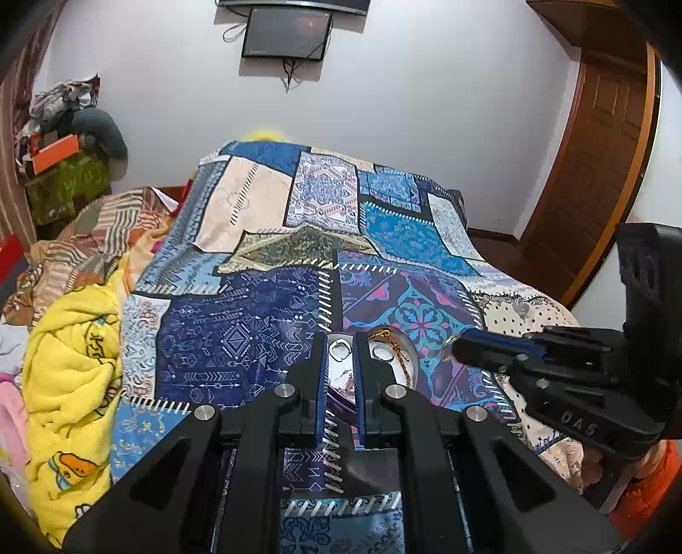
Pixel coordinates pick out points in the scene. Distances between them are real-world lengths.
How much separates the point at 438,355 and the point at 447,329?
0.038 m

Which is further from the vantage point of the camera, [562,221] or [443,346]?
[562,221]

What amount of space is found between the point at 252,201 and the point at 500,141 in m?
1.739

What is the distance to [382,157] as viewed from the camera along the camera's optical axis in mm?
1419

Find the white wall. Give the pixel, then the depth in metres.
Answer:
[426, 107], 1.228 metres

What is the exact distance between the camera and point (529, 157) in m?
1.502

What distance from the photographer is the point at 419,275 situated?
1.199 feet

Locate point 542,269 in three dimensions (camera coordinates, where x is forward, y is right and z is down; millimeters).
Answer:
(1646, 1606, -44)

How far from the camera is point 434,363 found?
0.863 ft

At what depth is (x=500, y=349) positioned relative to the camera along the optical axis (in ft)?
0.427

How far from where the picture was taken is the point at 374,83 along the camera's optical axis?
1113 millimetres

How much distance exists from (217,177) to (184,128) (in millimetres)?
980

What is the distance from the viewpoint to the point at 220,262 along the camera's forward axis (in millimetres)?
349

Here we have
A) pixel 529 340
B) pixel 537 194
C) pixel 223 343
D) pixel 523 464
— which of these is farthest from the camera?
pixel 537 194

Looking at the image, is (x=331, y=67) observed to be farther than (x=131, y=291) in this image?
Yes

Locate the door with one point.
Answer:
(597,171)

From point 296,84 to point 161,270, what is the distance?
1218mm

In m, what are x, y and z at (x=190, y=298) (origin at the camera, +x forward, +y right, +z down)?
(0.284, -0.188, 0.030)

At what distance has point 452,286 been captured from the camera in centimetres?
36.8
